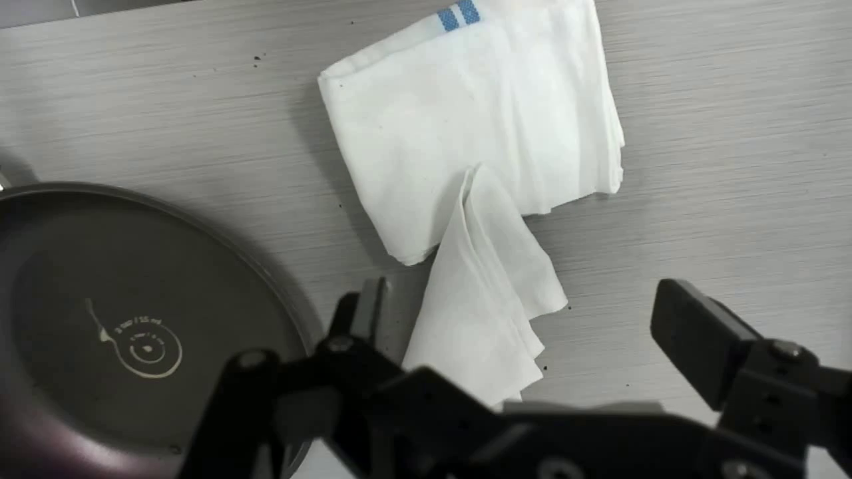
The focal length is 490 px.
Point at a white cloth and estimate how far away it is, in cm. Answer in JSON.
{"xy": [477, 88], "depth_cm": 32.9}
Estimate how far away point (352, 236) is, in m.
0.39
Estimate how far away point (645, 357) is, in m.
0.44
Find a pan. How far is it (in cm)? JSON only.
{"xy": [137, 298], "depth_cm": 40.3}
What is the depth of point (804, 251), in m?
0.40
